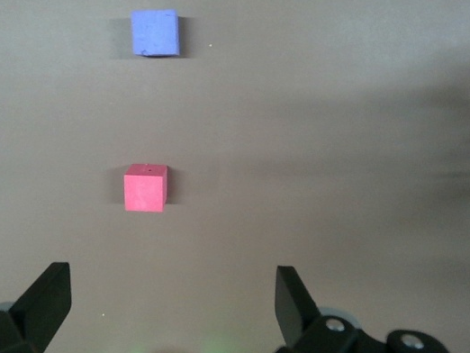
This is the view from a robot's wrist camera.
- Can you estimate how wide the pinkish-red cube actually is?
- 0.065 m
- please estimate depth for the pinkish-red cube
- 0.538 m
